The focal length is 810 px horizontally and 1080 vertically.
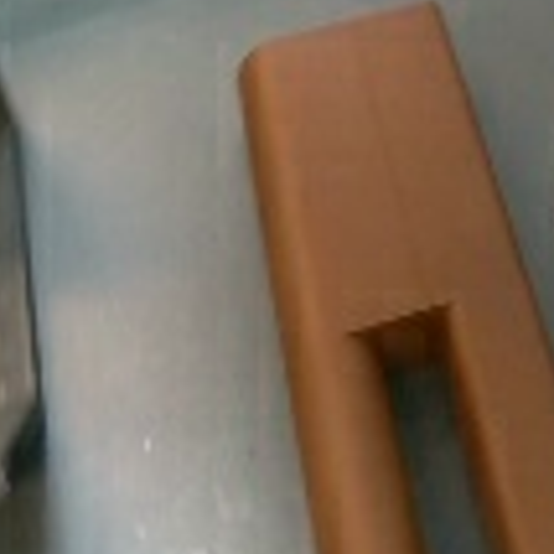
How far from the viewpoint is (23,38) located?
0.274 metres

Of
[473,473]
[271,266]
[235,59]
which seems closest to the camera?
[473,473]

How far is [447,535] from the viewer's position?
0.649 feet

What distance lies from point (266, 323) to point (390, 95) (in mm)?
58

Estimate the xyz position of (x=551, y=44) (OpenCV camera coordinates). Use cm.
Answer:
(9.0, -5.7, 25.4)

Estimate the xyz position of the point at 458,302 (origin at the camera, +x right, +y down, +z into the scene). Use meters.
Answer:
(0.044, 0.005, 0.195)

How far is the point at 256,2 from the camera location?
0.272m

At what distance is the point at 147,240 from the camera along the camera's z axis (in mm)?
238

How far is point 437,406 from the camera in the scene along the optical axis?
0.690 feet

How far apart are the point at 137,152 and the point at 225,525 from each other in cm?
9.2

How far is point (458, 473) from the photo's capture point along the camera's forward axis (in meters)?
0.203

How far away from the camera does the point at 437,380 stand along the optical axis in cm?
21.3

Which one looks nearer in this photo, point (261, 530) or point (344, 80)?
point (261, 530)

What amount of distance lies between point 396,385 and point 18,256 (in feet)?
0.351

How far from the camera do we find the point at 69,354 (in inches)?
8.92

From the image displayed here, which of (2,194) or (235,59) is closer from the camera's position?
(2,194)

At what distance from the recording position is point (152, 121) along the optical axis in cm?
25.5

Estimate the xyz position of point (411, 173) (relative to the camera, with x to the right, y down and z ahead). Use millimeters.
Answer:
(36, -21, 210)

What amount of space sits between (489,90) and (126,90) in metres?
0.115

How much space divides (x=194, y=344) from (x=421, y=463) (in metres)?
0.065

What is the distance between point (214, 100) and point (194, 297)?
53mm

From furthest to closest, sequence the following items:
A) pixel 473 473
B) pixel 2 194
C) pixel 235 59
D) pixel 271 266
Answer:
1. pixel 235 59
2. pixel 2 194
3. pixel 271 266
4. pixel 473 473

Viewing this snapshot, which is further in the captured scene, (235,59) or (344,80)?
(235,59)
